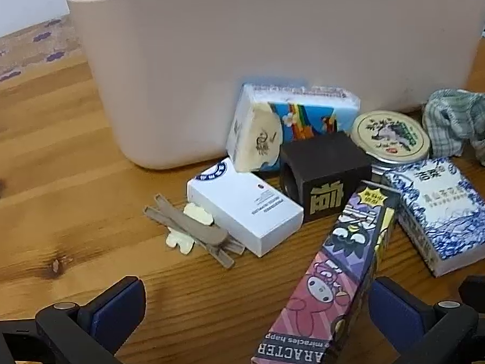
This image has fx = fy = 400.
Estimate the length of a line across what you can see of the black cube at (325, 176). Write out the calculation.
Actual span ≈ 5.2 cm
Edge pixels: (281, 184), (371, 168)
Span in pixels = √((371 − 281)² + (184 − 168)²) = 91 px
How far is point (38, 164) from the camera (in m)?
0.267
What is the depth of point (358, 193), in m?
0.199
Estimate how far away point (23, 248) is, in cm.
21.1
